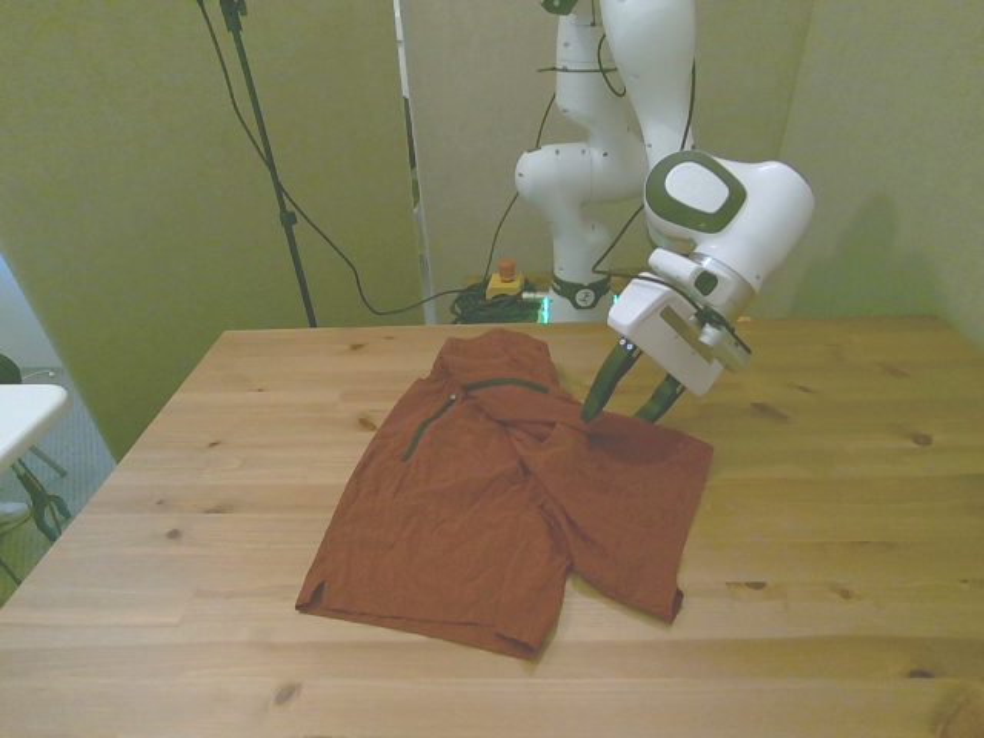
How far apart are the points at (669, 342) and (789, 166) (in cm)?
22.3
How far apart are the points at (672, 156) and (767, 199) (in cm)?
11.2
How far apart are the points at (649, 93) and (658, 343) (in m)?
0.34
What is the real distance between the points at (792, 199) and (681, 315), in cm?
16.4
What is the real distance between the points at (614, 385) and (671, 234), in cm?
19.2
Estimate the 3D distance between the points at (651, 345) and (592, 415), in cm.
10.0
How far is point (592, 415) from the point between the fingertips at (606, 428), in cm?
4.9
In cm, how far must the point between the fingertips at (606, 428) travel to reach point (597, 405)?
5.4
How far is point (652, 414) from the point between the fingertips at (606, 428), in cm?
6.1
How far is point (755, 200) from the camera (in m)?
0.63
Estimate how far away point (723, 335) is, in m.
0.70
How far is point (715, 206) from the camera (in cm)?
63.3
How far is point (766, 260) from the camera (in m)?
0.64
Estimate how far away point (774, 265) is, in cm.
64.5
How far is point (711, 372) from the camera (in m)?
0.72
